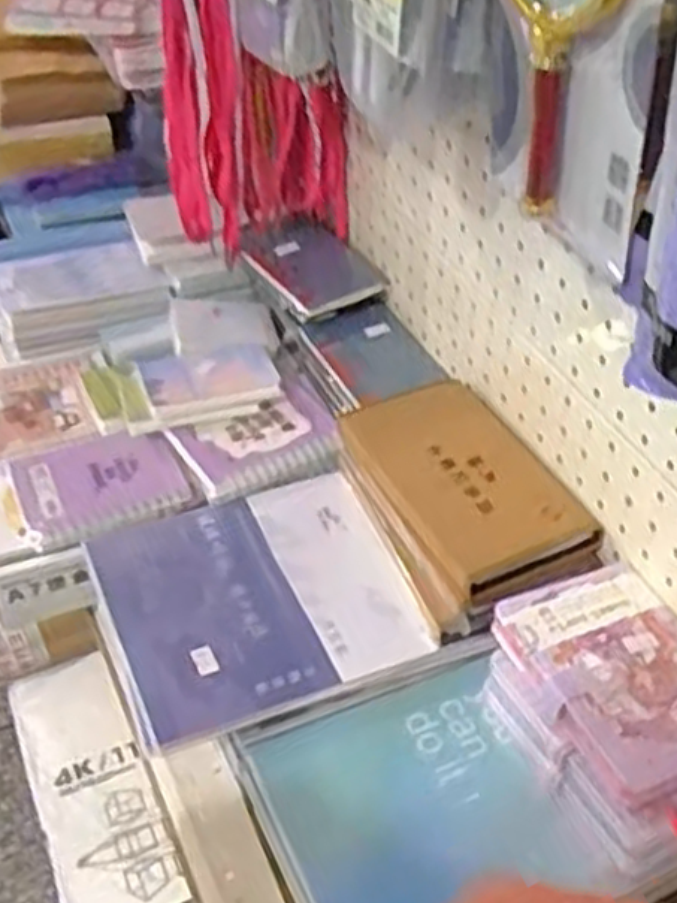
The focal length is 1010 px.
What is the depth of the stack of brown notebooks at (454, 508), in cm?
70.2
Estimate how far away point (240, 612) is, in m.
0.678
